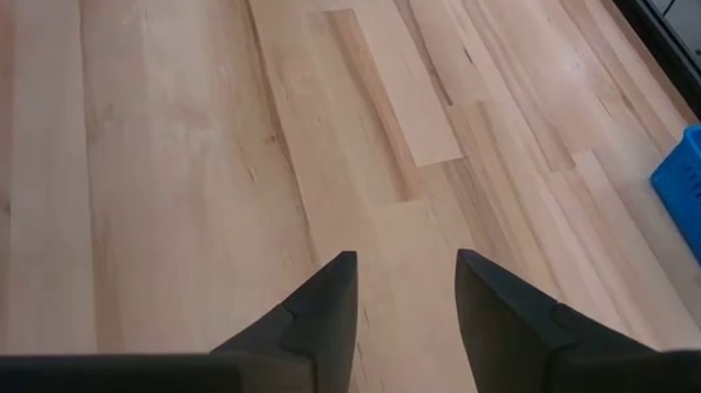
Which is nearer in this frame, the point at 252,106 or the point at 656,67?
the point at 252,106

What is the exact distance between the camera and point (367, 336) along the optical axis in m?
0.268

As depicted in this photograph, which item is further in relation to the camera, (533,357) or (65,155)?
(65,155)

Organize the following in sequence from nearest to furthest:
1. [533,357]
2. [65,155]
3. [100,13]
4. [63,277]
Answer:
[533,357] < [63,277] < [65,155] < [100,13]

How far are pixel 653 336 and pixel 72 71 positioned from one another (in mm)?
477

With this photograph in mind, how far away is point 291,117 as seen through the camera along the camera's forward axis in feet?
1.095

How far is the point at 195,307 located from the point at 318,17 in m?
0.270

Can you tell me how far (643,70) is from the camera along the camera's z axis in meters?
0.402

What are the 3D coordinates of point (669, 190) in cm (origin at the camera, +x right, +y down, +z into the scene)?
(26.0, -0.5, 32.5)

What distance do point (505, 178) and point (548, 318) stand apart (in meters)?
0.281

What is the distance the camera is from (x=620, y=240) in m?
0.317

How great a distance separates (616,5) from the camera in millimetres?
440

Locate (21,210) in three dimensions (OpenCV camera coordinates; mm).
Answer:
(-214, 9, 282)

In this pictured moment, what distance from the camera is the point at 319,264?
286mm

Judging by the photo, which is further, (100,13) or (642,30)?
(642,30)

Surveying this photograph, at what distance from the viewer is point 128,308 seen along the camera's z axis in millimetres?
262

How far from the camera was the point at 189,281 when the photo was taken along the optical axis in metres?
0.272

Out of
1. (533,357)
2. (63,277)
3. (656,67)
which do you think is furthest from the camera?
(656,67)

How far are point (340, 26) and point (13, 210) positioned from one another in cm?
28.5

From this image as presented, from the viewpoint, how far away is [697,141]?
1.018ft

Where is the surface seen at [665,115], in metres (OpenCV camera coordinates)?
(0.300, -0.077, 0.380)

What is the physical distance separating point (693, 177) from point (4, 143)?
1.640 ft

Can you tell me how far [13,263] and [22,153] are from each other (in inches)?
3.14
